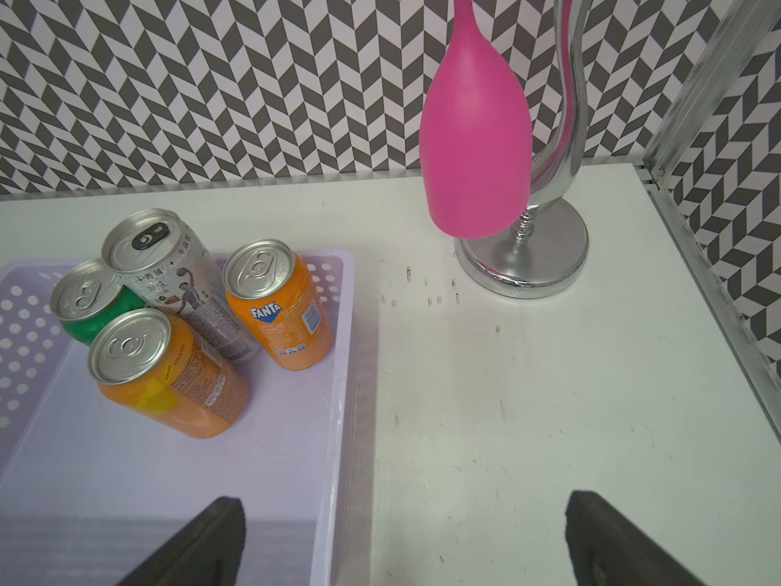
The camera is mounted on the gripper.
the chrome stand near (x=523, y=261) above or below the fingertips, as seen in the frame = above
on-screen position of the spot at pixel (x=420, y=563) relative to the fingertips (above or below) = below
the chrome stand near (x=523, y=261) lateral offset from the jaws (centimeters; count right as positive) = +15
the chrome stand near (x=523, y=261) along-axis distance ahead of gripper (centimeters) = 29
